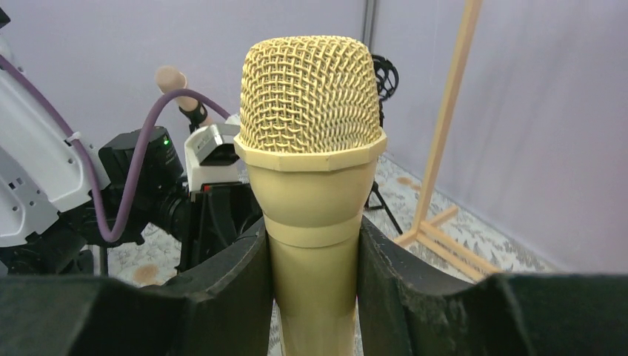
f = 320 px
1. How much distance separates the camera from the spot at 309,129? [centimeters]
roughly 8.8 centimeters
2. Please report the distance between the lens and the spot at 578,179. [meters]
roughly 0.536 meters
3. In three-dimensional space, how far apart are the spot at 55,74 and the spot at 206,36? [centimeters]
roughly 29.0 centimeters
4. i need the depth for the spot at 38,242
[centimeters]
roughly 38.8 centimeters
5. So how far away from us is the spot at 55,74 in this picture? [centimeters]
roughly 59.0 centimeters
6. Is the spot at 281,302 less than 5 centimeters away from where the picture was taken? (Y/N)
N
